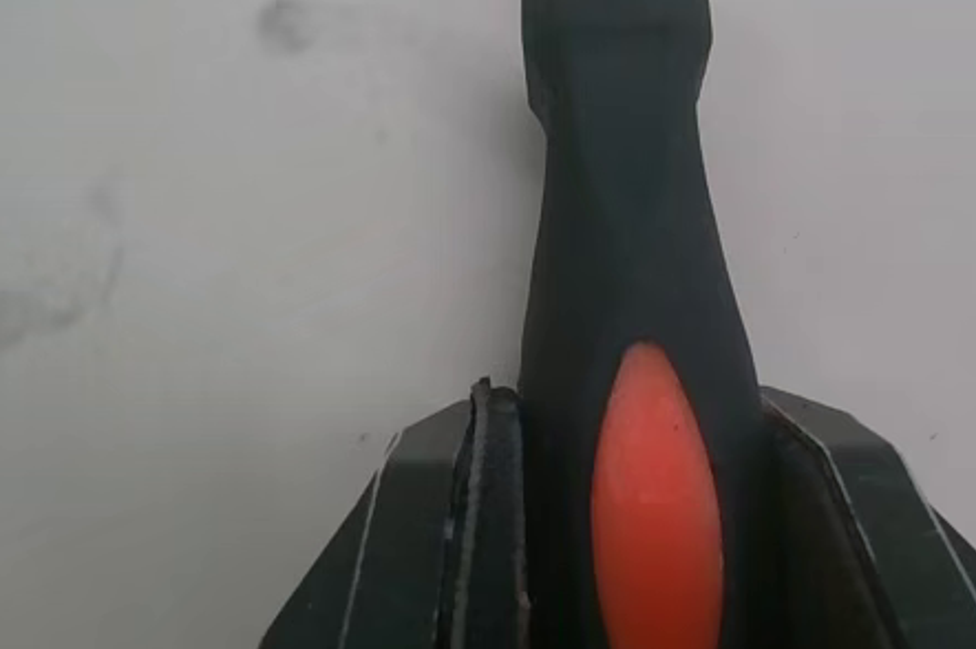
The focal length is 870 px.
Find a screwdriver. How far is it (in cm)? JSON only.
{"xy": [654, 568], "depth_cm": 7.5}
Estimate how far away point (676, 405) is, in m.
0.080
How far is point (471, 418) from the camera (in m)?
0.082
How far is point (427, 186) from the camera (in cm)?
11.1
